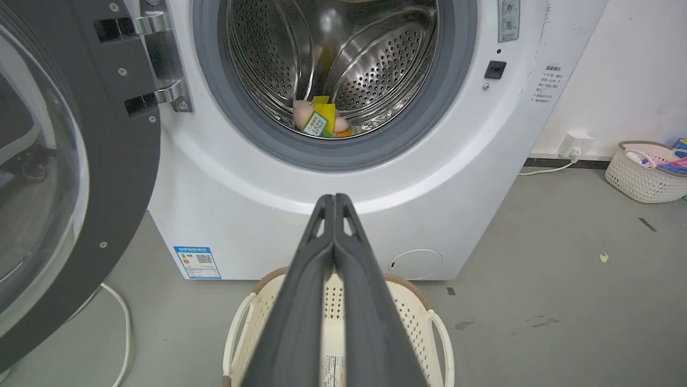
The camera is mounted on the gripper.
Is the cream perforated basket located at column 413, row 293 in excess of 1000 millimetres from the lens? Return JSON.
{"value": false}
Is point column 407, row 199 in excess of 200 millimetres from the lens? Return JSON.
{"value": true}
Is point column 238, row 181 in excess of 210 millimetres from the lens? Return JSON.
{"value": true}
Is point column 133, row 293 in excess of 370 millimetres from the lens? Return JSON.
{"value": true}
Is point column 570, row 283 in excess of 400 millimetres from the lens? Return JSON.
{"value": true}
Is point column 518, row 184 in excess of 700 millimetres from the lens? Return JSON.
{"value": true}
